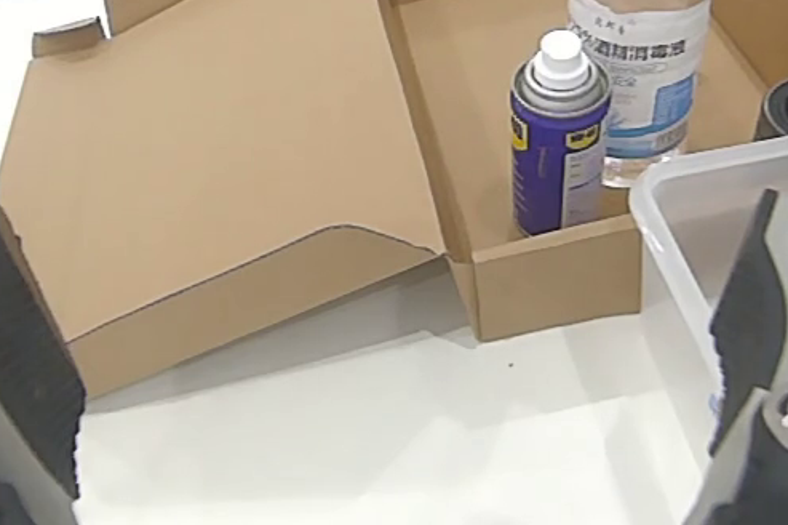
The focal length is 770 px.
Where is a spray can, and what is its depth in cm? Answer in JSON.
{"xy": [558, 128], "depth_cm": 33.3}
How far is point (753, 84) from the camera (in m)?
0.449
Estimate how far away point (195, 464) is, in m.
0.343
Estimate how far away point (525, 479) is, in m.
0.316
